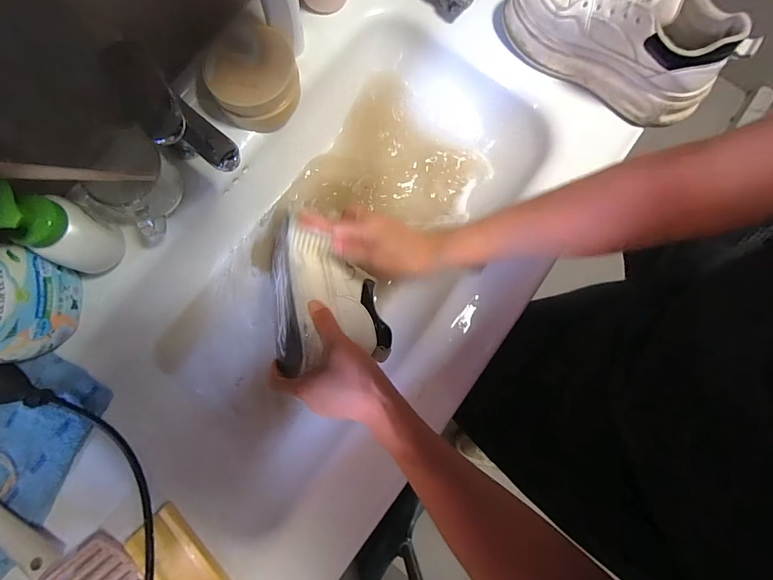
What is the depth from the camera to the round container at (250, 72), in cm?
47.1
